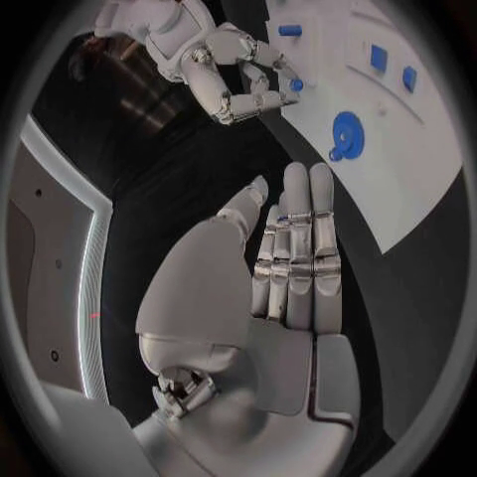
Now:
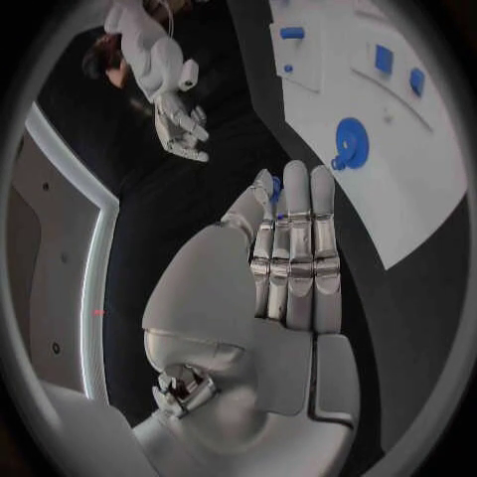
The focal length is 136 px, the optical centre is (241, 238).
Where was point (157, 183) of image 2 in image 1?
[151, 183]
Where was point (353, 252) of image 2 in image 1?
[351, 241]
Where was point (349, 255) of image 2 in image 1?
[347, 245]
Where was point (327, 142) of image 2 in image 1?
[324, 135]
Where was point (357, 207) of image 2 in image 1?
[354, 196]
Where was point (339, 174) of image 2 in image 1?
[336, 165]
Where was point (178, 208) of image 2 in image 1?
[173, 206]
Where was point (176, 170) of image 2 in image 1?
[170, 169]
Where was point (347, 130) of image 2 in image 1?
[343, 123]
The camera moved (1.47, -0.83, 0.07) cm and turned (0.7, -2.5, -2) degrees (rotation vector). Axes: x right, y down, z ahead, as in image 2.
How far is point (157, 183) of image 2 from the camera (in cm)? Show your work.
In image 1: (151, 183)
Lens distortion: too large to triangulate
Estimated depth ≈ 95.3 cm
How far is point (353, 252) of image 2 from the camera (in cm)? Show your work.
In image 1: (351, 241)
Lens distortion: too large to triangulate
Estimated depth ≈ 23.7 cm
